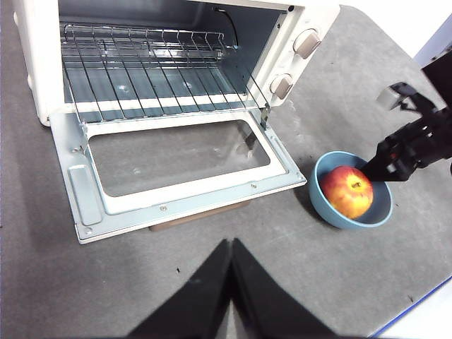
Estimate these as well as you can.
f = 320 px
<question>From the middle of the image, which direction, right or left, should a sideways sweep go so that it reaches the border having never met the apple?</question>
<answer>Left</answer>
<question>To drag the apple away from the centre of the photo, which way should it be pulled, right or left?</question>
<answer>Right</answer>
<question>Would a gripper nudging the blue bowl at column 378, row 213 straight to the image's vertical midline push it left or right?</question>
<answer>Left</answer>
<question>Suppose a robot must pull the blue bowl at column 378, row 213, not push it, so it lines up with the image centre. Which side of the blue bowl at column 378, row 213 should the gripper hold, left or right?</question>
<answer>Left</answer>
